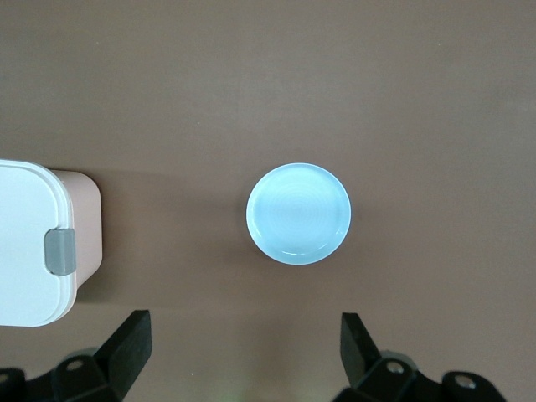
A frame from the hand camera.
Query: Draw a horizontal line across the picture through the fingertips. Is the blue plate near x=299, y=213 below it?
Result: no
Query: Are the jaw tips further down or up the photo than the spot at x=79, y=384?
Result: up
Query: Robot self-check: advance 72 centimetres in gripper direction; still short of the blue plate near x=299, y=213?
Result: no
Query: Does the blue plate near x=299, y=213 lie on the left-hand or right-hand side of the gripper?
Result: right
